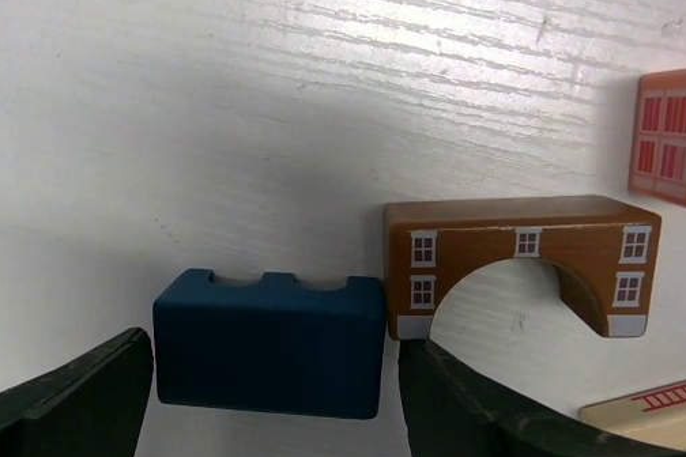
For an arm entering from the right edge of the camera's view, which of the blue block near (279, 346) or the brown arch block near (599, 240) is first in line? The brown arch block.
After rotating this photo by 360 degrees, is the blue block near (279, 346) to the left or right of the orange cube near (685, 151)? Left.
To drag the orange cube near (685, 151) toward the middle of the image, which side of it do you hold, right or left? Left.
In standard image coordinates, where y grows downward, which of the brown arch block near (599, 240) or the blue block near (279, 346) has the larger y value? The blue block.
